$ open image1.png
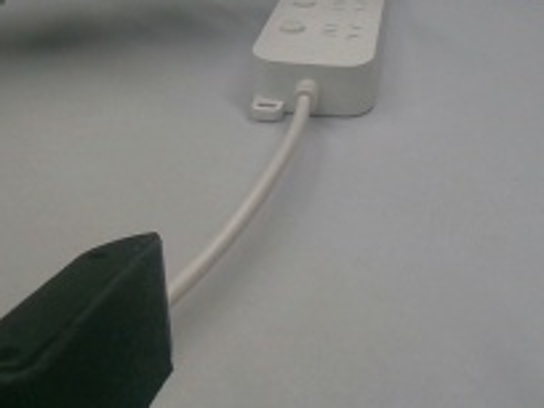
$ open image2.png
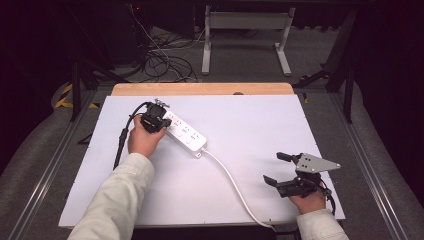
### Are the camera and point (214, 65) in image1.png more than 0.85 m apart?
nope

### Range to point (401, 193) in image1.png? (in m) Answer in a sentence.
The depth is 0.264 m.

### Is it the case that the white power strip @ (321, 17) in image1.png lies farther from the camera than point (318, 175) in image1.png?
yep

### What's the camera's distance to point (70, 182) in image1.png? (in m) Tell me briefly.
Depth: 0.281 m.

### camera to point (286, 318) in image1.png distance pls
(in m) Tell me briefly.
0.210 m or so.

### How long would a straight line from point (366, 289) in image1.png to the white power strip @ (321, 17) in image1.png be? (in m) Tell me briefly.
Looks like 0.195 m.

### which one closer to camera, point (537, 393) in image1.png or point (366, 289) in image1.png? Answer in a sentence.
Point (537, 393) in image1.png is nearer.

